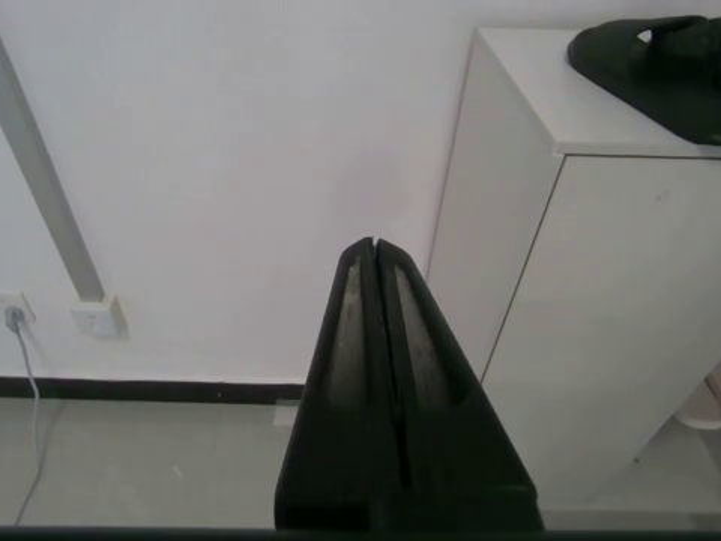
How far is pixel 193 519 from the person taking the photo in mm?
813

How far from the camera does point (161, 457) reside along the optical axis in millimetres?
912

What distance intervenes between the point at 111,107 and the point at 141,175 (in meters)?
0.095

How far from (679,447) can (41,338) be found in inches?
45.01

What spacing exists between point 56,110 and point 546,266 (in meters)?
0.588

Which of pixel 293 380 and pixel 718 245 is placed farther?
pixel 293 380

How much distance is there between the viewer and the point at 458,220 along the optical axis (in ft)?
1.958

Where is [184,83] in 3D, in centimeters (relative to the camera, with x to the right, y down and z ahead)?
(-21.0, -22.1, 57.5)

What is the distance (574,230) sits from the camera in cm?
37.4

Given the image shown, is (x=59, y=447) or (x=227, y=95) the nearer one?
(x=227, y=95)

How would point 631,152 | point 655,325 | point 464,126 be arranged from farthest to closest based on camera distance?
1. point 464,126
2. point 655,325
3. point 631,152

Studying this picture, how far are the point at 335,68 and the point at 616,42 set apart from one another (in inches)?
11.21

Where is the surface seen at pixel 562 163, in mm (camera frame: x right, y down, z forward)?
(136, -73, 342)

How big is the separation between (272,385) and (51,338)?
0.415 meters

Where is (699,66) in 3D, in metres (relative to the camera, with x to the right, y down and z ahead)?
(0.268, -0.161, 0.407)

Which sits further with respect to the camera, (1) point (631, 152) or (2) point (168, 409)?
(2) point (168, 409)

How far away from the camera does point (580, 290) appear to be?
41.9 centimetres

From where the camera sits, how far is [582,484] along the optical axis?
2.320ft

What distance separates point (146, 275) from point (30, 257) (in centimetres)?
17.9

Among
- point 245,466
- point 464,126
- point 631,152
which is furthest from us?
point 245,466

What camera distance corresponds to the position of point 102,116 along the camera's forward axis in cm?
59.7

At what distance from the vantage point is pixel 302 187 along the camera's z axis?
0.673 meters

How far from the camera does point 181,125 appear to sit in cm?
60.8
